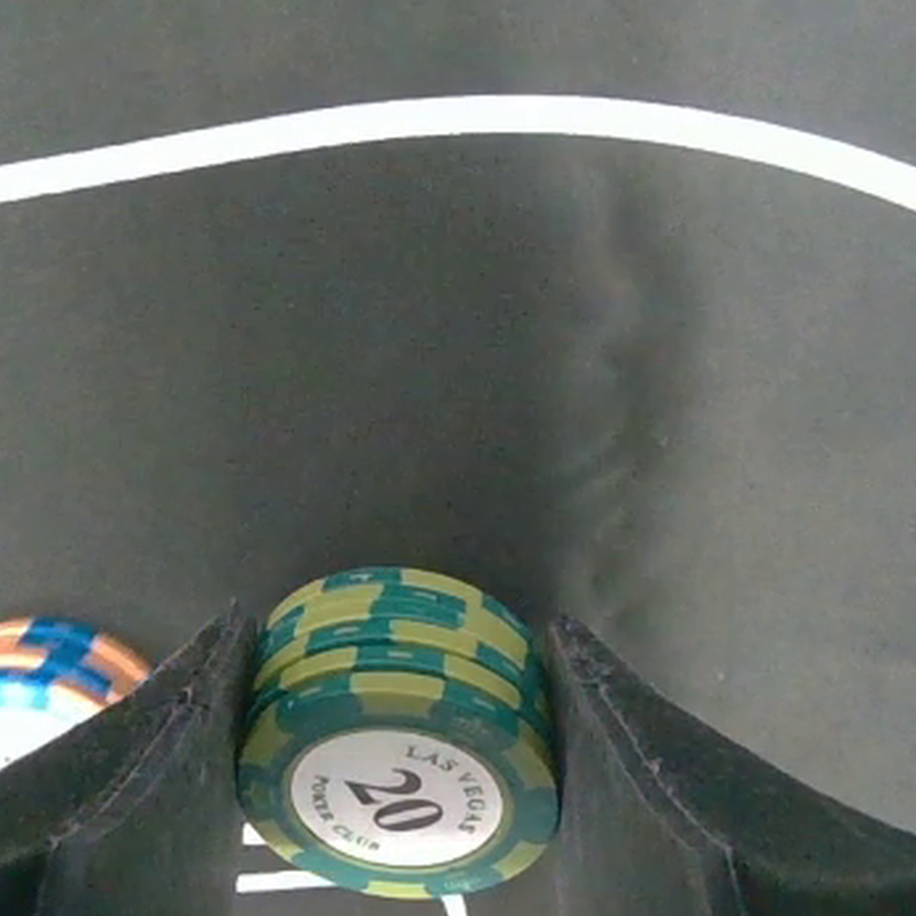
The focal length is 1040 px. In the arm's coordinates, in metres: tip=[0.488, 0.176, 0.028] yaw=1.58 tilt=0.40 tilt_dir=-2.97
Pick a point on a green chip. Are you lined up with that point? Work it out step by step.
Green chip: at (395, 782)
Where the gripper would land: (401, 638)
Offset right in the picture ≈ 0.002 m
Offset up in the picture ≈ 0.001 m
Picture right, in the arm's axes = (cos(yaw), sin(yaw)) = (cos(1.58), sin(1.58)) = (-0.009, 1.000)
Picture up, in the arm's axes = (-sin(yaw), cos(yaw)) = (-1.000, -0.009)
Move = offset right × picture right + offset up × picture up = 0.002 × (-0.009, 1.000) + 0.001 × (-1.000, -0.009) = (-0.001, 0.002) m
Target = tip + move = (0.488, 0.176) + (-0.001, 0.002) = (0.487, 0.178) m
Distance to move = √((-0.001)² + 0.002²) = 0.002 m
Lined up (within 0.02 m)? 0.002 < 0.02, so yes
